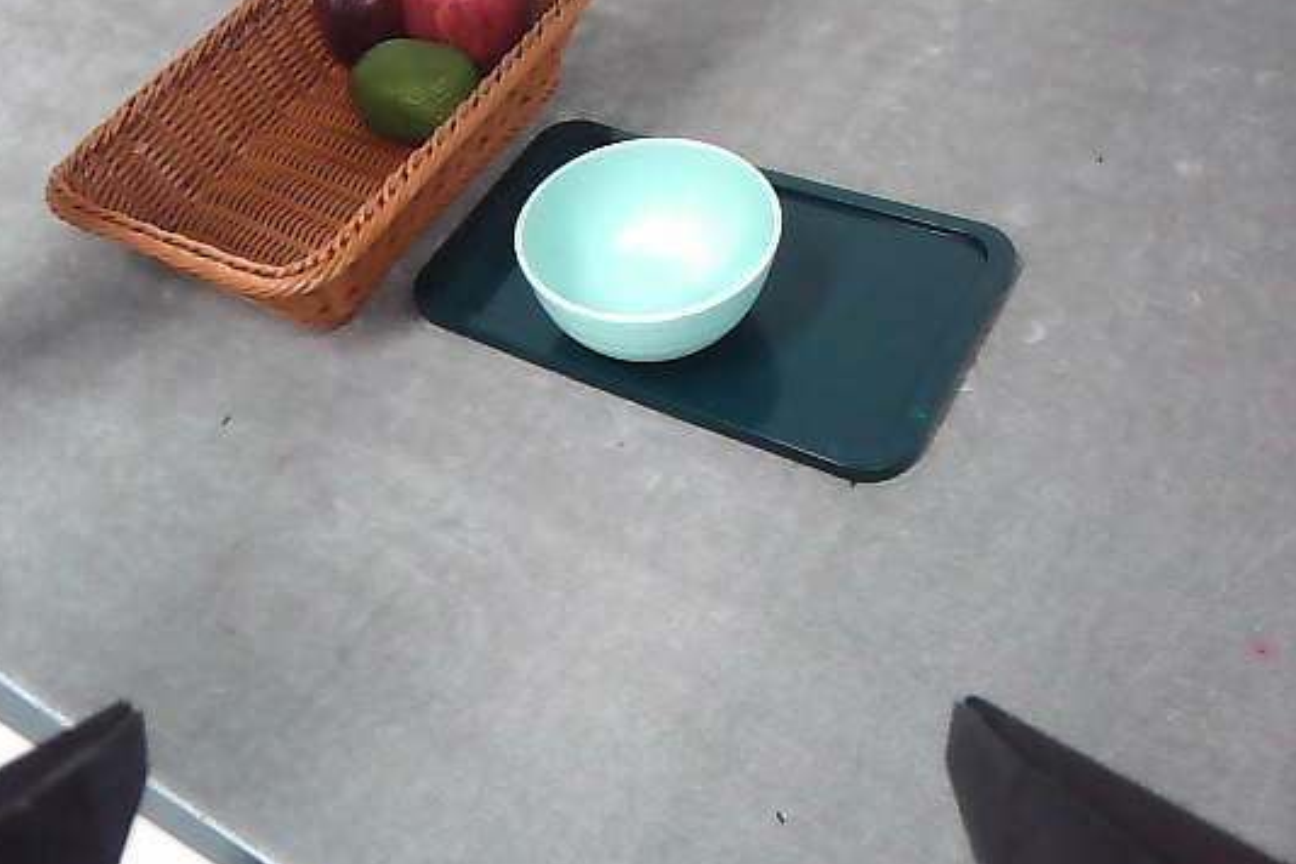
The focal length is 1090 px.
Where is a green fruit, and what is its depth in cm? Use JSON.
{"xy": [411, 86], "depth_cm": 58.6}
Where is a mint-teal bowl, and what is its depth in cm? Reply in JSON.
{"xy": [649, 243], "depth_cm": 54.7}
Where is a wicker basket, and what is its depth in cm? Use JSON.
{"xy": [243, 173], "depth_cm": 63.6}
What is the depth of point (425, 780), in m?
0.418
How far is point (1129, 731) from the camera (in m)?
0.392
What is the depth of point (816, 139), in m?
0.599
